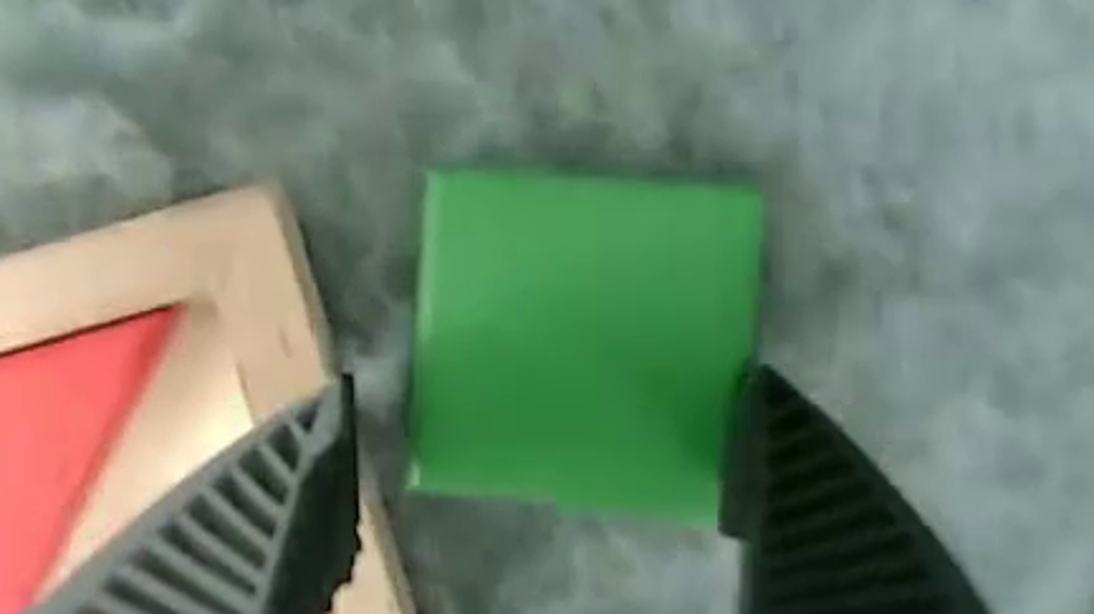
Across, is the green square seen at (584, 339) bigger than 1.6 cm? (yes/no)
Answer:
yes
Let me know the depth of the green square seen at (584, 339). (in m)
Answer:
Looks like 0.118 m.
